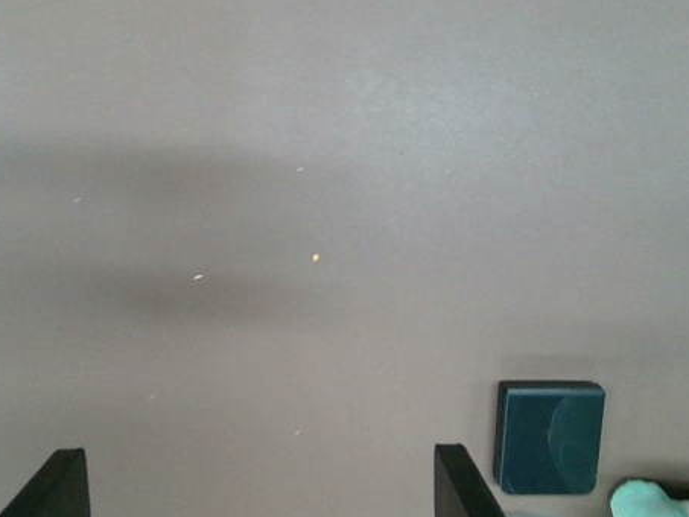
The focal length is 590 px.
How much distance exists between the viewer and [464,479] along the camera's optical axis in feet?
0.430

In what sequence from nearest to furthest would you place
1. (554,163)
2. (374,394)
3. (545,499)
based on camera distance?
(554,163), (374,394), (545,499)

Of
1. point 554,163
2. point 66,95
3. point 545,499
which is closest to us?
point 66,95

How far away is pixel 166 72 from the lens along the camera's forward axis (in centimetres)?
37.1

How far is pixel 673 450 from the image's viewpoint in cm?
45.4

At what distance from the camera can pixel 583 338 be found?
0.431 metres

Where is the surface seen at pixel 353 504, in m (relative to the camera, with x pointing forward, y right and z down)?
(0.444, 0.006, 0.183)

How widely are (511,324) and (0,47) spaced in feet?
1.281

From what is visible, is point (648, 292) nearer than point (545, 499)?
Yes

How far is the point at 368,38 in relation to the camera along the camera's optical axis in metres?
0.376

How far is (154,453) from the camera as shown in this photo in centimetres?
42.5

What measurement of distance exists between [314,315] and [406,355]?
0.072 m

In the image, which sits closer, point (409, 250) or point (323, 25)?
point (323, 25)

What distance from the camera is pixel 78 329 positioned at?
402 mm

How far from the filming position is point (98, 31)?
0.362 m

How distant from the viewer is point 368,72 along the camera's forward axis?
14.97 inches

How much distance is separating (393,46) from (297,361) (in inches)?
8.77

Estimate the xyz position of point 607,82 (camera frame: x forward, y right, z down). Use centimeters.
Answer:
(39.3, 17.1, -11.5)

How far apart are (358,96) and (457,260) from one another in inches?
5.12

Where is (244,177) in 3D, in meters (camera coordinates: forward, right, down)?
(0.388, -0.067, -0.054)

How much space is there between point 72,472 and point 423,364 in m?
0.315

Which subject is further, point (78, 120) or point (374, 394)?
point (374, 394)

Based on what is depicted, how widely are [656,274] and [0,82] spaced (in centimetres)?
46.2
